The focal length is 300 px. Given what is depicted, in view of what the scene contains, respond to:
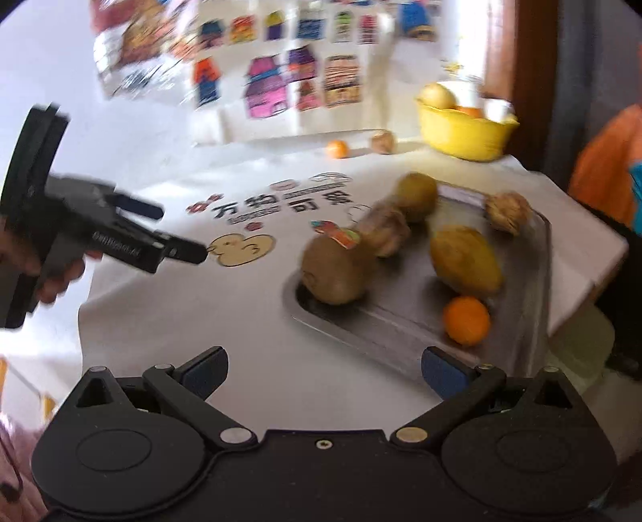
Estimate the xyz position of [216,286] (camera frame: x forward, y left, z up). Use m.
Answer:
(0.258, 0.097, -0.008)

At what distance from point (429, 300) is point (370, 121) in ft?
1.469

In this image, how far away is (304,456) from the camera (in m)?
0.050

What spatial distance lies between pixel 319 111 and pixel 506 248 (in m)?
0.391

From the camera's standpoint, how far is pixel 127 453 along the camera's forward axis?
0.041m

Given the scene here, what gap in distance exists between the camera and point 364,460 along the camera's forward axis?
49 mm

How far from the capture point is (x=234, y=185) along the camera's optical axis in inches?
16.44

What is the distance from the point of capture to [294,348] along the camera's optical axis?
208mm

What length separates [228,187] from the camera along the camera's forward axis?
415mm

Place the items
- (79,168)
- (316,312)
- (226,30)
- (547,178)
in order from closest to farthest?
(316,312) → (226,30) → (79,168) → (547,178)

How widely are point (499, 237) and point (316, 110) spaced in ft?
1.230

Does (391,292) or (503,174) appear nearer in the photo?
(391,292)

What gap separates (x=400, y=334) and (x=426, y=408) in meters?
0.061

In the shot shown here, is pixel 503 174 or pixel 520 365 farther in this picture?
pixel 503 174

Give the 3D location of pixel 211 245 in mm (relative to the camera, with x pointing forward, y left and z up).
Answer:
(306, 121, 34)

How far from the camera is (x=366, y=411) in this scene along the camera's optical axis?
0.555 ft

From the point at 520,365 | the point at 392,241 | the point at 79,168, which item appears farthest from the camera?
the point at 79,168

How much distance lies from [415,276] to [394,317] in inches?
2.13

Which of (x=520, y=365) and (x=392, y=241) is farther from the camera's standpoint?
(x=392, y=241)

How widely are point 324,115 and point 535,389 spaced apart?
538 mm

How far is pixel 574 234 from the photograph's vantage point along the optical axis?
0.315m

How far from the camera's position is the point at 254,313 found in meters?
0.233

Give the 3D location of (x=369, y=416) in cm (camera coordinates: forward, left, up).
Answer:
(16.6, -2.7, -8.4)
